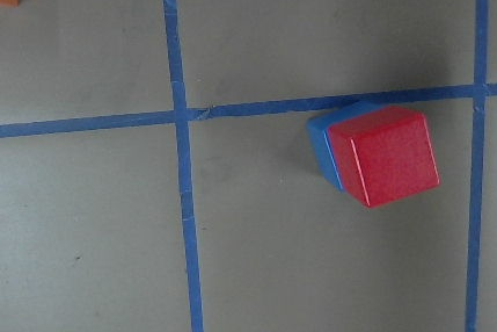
Question: Is the red block near [382, 149] under 10cm wide?
Answer: yes

Question: In this wrist photo, which way must the red block near [382, 149] be shifted sideways to sit at the horizontal centre?
Answer: left

Question: what move in the camera's directions, left/right, up/down and forward/back, gets the blue block near [318, 125] to where the red block near [382, 149] is? In cm, please. No need to be exact.
Answer: right 2cm; down 2cm; back 6cm

